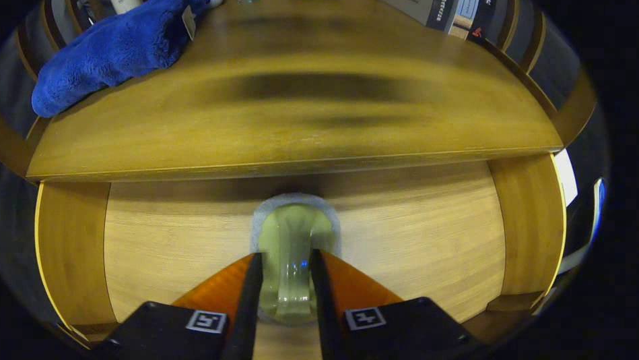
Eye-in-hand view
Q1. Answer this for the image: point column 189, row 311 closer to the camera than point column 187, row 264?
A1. Yes.

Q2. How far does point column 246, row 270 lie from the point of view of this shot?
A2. 0.114 metres.

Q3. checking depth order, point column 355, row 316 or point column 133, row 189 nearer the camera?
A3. Point column 355, row 316.

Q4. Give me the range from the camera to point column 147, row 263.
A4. 0.146 metres.

